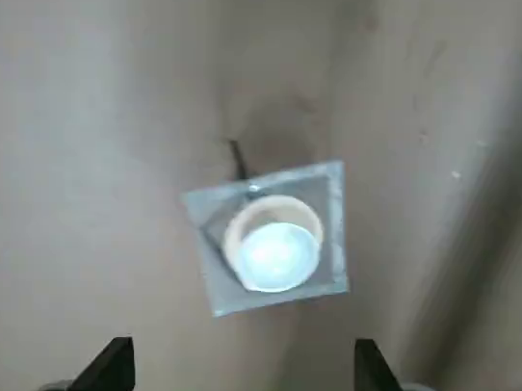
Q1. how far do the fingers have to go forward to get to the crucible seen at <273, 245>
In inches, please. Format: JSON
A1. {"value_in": 6.1}

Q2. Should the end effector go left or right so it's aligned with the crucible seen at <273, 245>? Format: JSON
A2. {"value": "right"}

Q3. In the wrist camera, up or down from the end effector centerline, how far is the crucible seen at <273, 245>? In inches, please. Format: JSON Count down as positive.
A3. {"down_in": -0.5}

